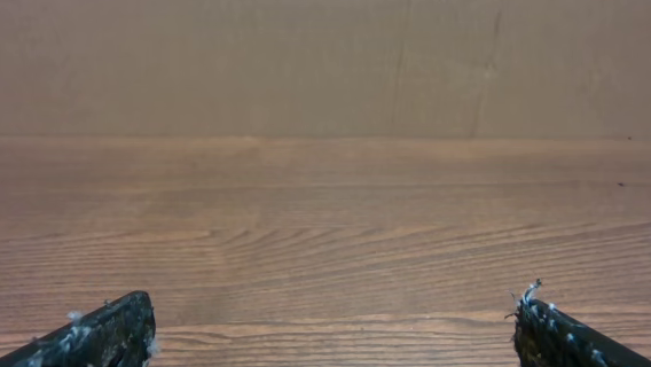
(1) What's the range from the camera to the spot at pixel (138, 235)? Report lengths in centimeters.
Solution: approx. 38.9 centimeters
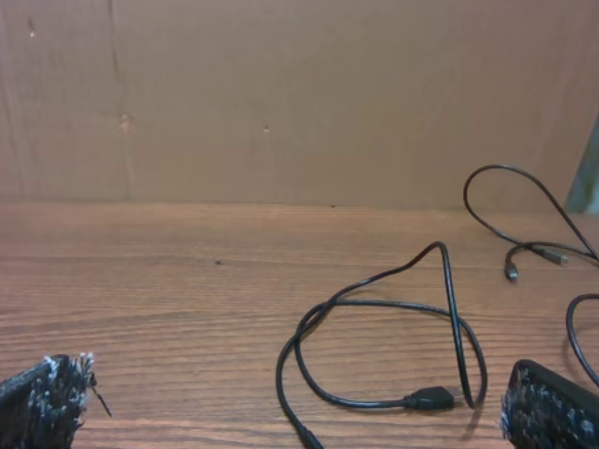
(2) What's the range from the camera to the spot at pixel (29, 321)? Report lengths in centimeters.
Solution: approx. 37.3 centimeters
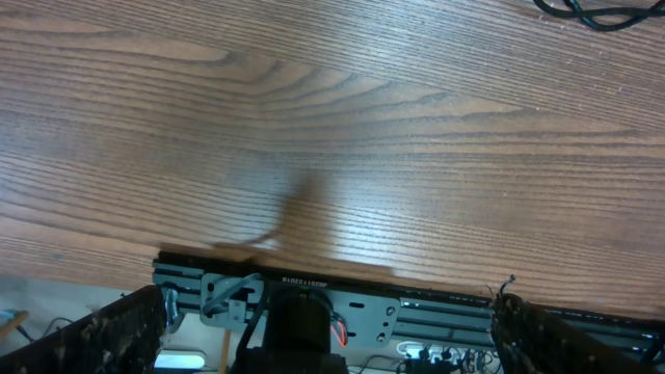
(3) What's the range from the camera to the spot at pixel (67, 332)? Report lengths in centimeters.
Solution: approx. 6.5 centimeters
